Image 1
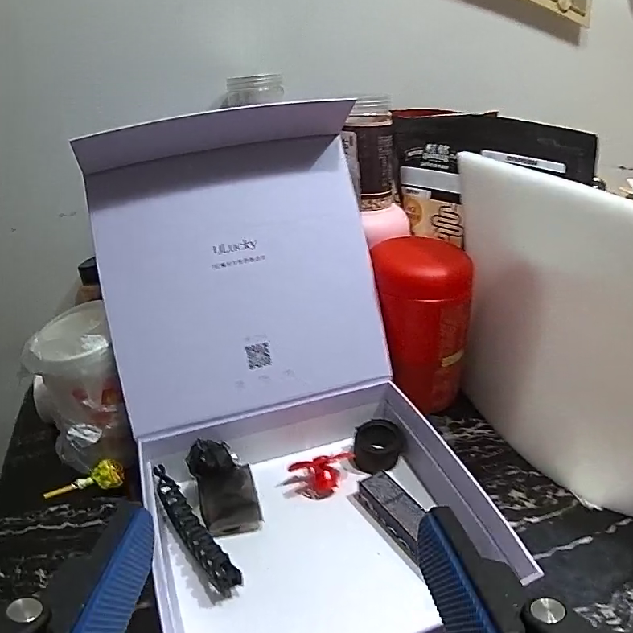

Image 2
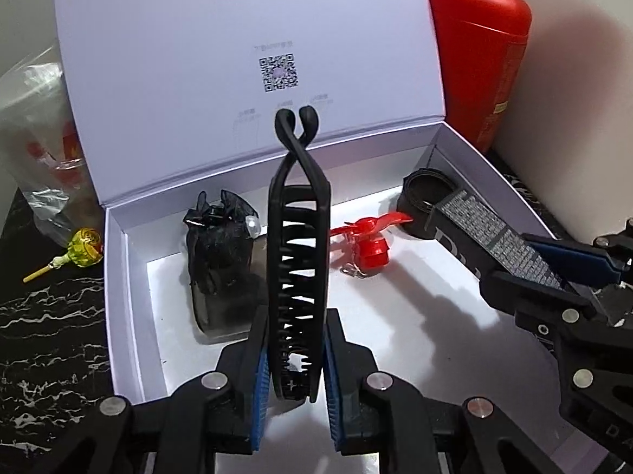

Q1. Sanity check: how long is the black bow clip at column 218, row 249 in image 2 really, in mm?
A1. 68 millimetres

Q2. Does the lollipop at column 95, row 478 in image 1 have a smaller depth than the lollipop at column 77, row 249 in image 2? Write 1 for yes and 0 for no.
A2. 0

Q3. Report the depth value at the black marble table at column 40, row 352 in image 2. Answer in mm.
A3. 165 millimetres

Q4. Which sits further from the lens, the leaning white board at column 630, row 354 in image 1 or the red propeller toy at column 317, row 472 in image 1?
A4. The red propeller toy

